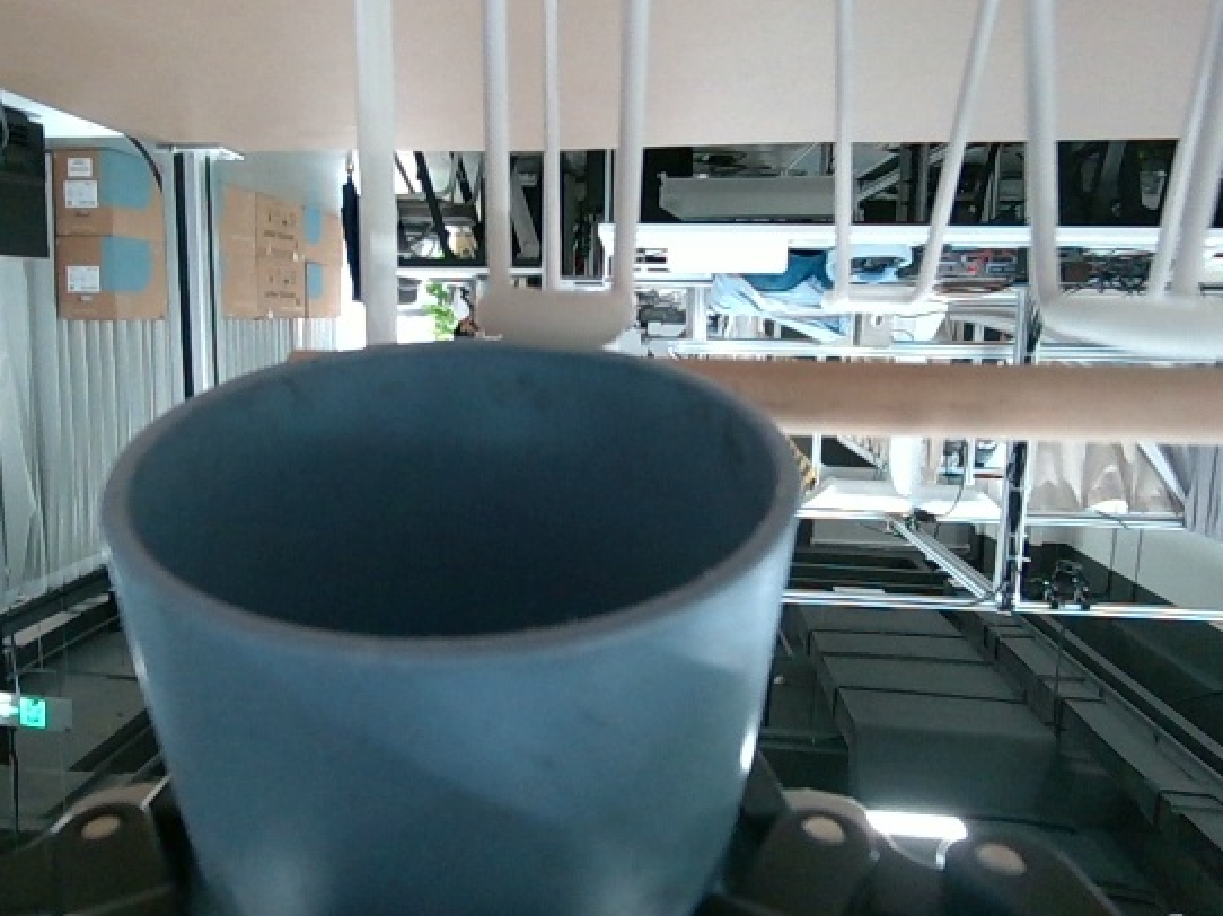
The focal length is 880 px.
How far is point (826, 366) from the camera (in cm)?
15.5
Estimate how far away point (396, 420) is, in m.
0.123
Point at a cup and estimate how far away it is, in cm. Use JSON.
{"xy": [450, 596], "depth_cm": 13.5}
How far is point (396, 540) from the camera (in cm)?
12.9
